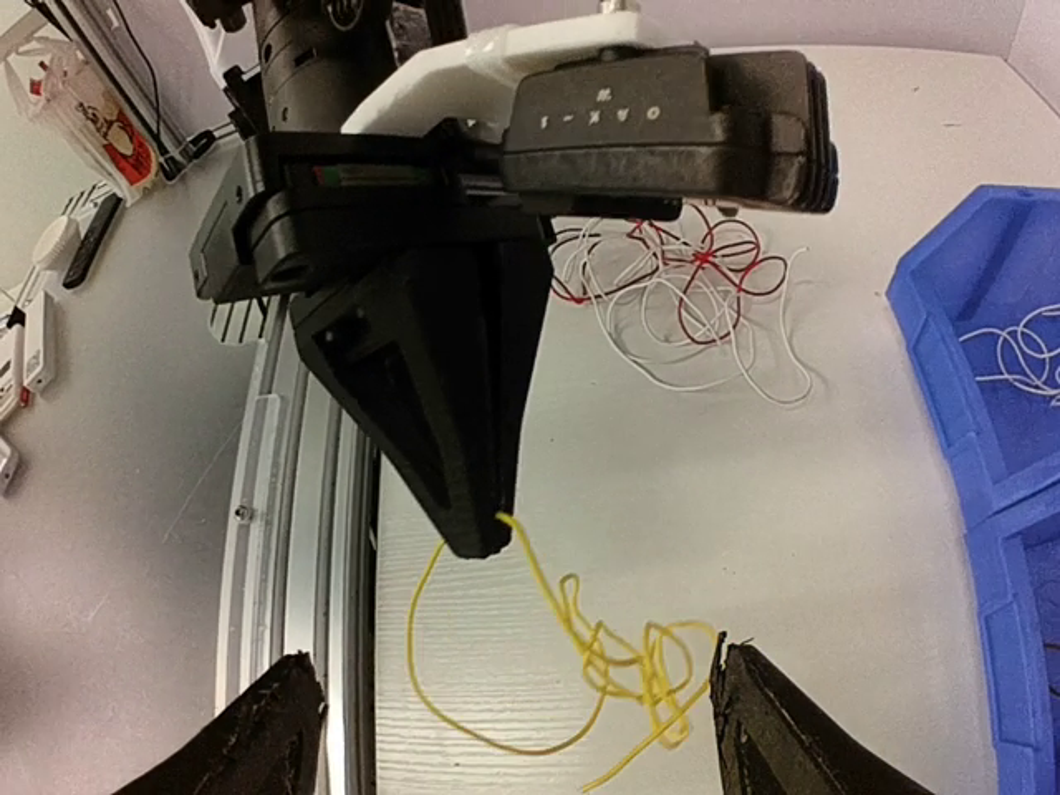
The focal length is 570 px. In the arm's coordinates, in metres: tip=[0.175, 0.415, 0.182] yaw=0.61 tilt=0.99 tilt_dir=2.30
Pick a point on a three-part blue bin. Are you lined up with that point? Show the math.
Three-part blue bin: pixel (984, 269)
Spot straight below the gripper: (588, 691)
Offset right in the picture ≈ 0.259 m
Offset up in the picture ≈ 0.185 m
Picture right, in the arm's axes = (cos(yaw), sin(yaw)) = (cos(0.61), sin(0.61)) = (0.820, 0.573)
Picture up, in the arm's axes = (-sin(yaw), cos(yaw)) = (-0.573, 0.820)
Move = offset right · picture right + offset up · picture up = 0.259 · (0.820, 0.573) + 0.185 · (-0.573, 0.820) = (0.106, 0.300) m
Goal = tip + move = (0.175, 0.415) + (0.106, 0.300) = (0.281, 0.715) m
Distance to move = √(0.106² + 0.300²) = 0.318 m
Lined up (within 0.02 m)? 0.318 ≥ 0.02, so no
